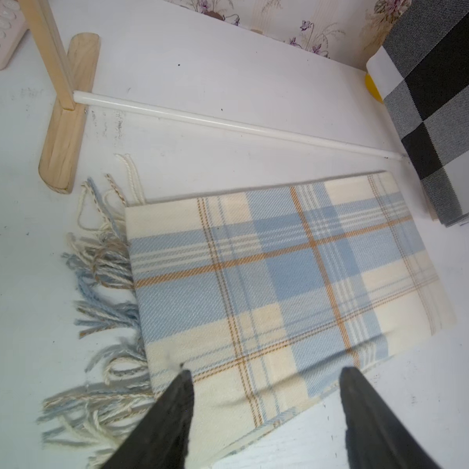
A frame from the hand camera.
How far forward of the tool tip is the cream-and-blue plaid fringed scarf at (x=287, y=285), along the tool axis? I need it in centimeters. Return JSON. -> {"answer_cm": 20.5}
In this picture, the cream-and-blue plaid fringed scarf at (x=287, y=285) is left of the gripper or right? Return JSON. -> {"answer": "right"}
